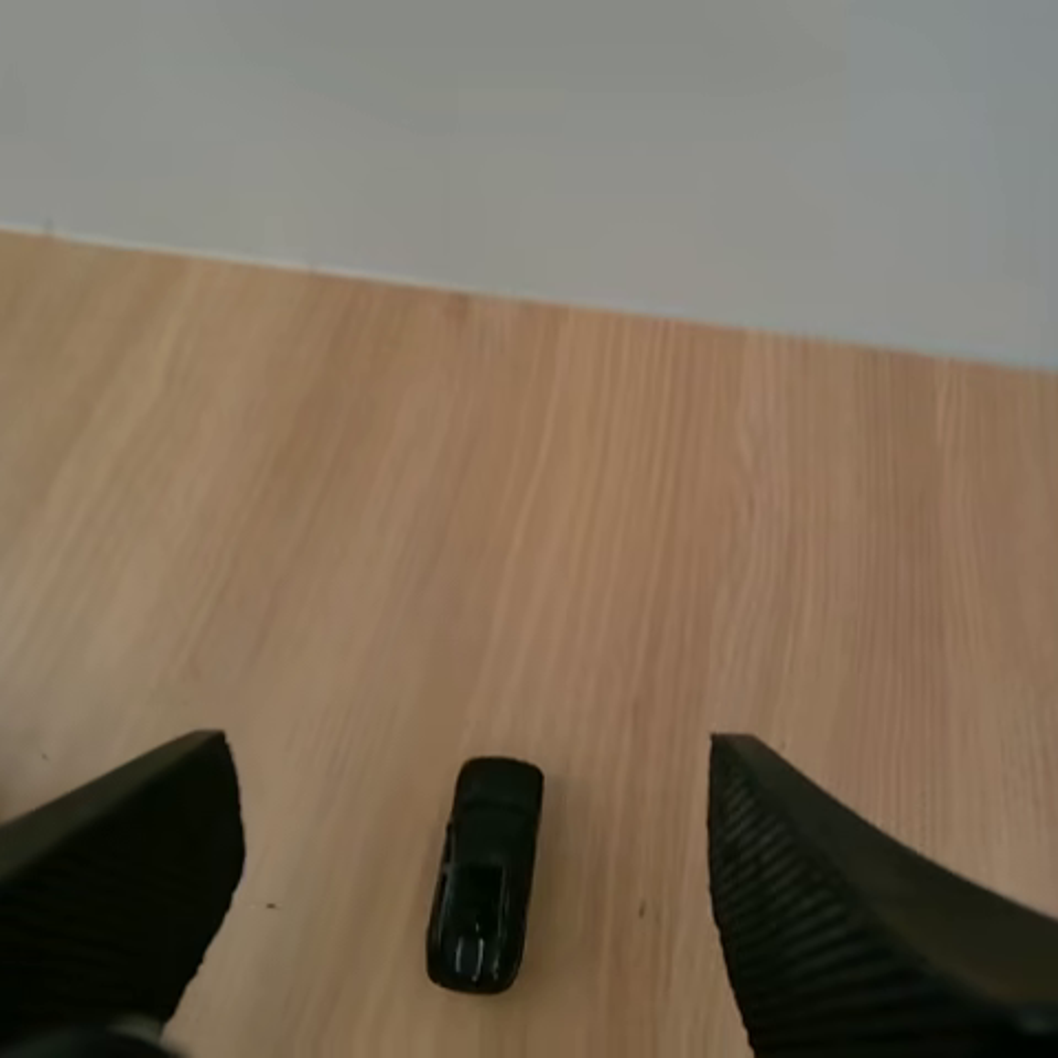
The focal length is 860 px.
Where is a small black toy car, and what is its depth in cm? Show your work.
Pixel: (488, 858)
Edges: (469, 990), (498, 760)
Size in pixels = √((498 - 469)² + (990 - 760)²) = 232 px
Actual size ≈ 6.5 cm
Depth = focal length · actual size / size in pixels = 860 · 6.5 / 232 = 24.1 cm
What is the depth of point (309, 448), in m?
0.349
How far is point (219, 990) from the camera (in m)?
0.248
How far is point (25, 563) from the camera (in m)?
0.322
